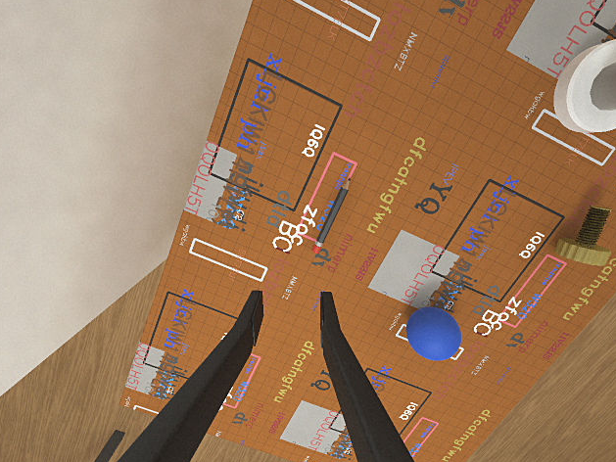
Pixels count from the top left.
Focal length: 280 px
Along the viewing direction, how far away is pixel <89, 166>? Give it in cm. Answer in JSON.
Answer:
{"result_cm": 39.2}
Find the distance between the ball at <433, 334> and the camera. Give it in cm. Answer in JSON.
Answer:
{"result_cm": 34.5}
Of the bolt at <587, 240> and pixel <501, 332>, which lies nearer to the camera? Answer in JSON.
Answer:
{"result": "bolt at <587, 240>"}
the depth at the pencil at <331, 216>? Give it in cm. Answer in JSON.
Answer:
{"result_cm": 35.2}
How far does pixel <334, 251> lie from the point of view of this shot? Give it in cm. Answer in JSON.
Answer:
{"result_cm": 37.6}
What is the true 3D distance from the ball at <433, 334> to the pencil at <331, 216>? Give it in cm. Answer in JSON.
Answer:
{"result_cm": 18.9}
